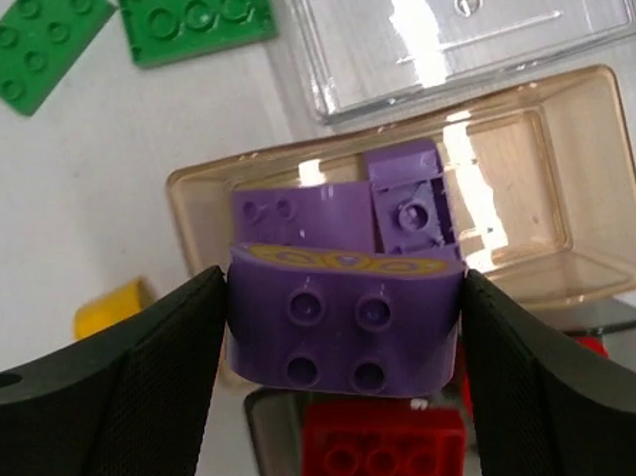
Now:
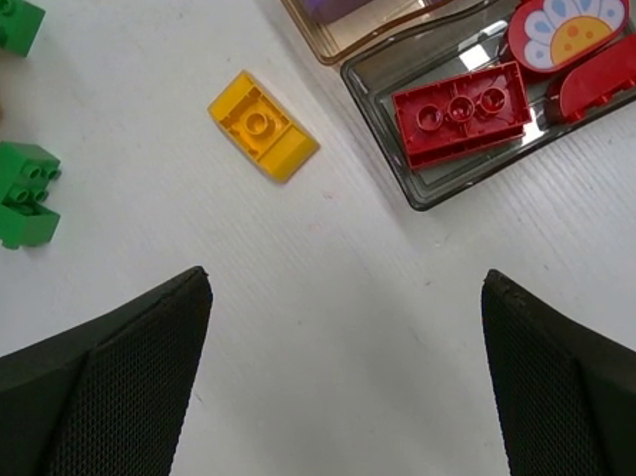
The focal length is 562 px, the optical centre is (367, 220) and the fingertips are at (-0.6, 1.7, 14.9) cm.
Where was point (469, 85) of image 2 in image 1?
[399, 441]
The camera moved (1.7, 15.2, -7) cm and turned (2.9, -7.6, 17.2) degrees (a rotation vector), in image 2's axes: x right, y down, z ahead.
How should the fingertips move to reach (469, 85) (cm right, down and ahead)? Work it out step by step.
Match in image 1: (399, 441)
Lens distortion: small
Without the rotation = (399, 441) rotated by (-2.9, 7.6, -17.2) degrees = (547, 448)
Parallax in y = 448 − 85 = 363 px
Pixels from centre = 448 − 220 = 228 px
Depth = (focal length × move down − pixels from centre × move ahead) / parallax = (562 × 15.2 − 228 × (-7)) / 363 = (8542.4 − (-1596)) / 363 = 10138.4 / 363 = 27.9 cm
Right of the camera = (x − centre x) × depth / focal length = (469 − 367) × 27.9 / 562 = 5.1 cm
Down from the camera = (y − centre y) × depth / focal length = (85 − 220) × 27.9 / 562 = -6.7 cm
From the fingertips = (right, down, depth) − fingertips = (5.1, -6.7, 27.9) − (-0.6, 1.7, 14.9) = (5.7, -8.4, 13.0) cm
Between the fingers? no
